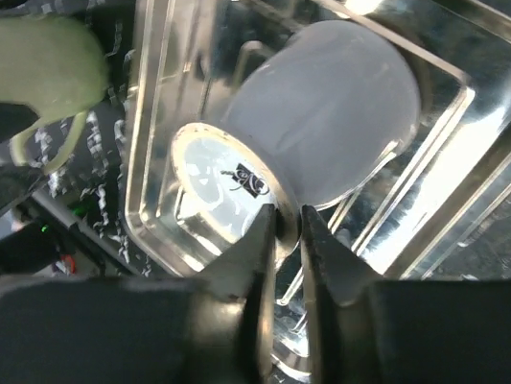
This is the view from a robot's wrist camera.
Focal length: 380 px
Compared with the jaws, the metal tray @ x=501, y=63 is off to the right.
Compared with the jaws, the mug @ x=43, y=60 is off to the left.
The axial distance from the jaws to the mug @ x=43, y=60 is 14.9cm.
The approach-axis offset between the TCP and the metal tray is 6.4cm.
